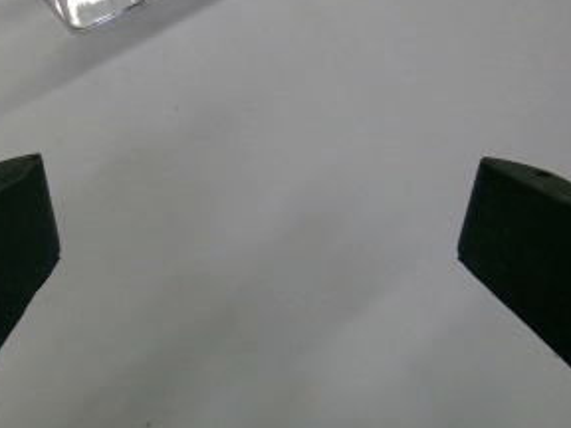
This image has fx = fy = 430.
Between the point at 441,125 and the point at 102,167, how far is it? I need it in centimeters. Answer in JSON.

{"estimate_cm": 15.7}

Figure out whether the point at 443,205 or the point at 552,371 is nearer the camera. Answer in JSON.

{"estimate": "point at 552,371"}

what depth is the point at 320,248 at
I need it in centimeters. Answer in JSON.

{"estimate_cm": 17.6}

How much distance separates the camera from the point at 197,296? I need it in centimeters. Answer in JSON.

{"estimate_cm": 16.0}

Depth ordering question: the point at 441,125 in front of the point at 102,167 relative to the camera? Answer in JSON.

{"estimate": false}

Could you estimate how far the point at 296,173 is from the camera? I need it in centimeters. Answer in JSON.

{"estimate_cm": 19.0}

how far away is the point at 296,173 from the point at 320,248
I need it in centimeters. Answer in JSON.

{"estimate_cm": 3.6}

